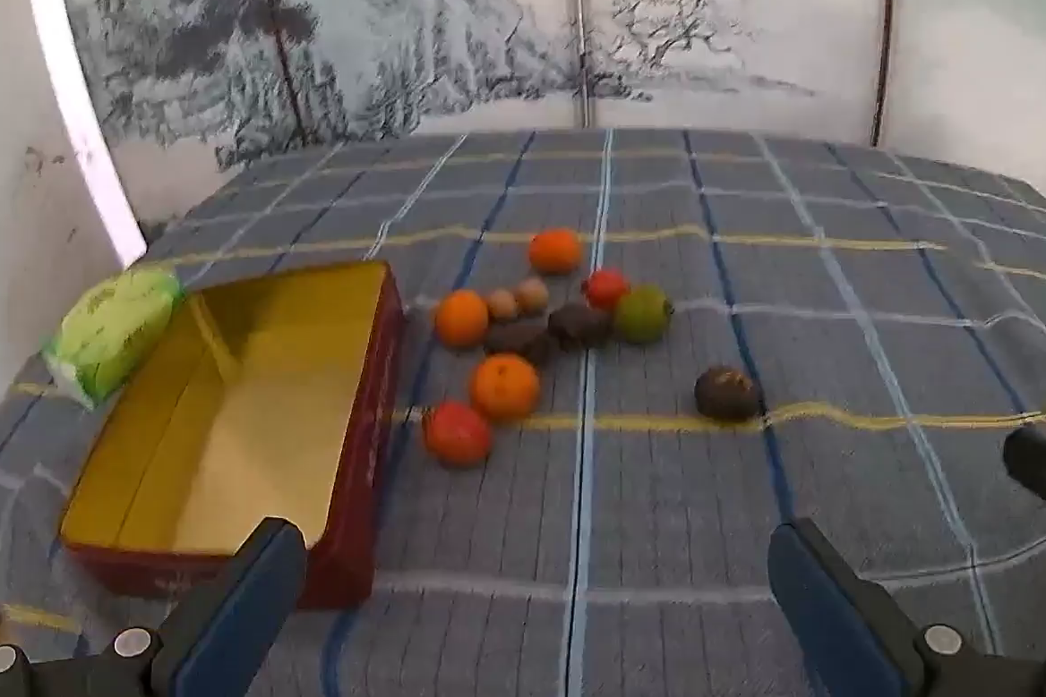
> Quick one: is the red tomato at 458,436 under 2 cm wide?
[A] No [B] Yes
A
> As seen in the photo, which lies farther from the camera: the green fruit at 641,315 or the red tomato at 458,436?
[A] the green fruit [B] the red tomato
A
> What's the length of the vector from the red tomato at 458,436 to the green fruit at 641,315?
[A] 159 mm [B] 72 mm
A
